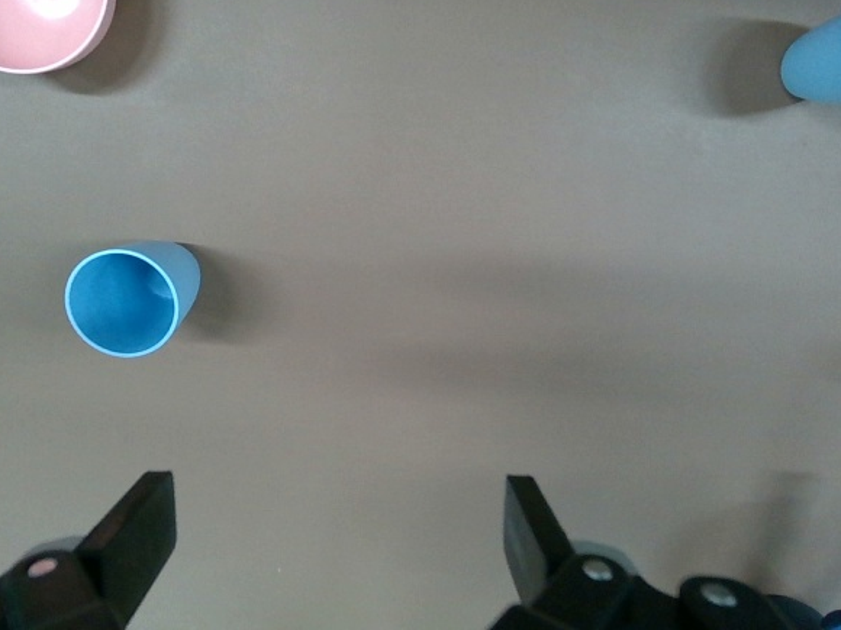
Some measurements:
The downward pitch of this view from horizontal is 72°.
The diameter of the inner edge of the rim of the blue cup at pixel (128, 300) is 7.2 cm.
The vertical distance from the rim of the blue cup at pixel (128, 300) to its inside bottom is 10.3 cm.
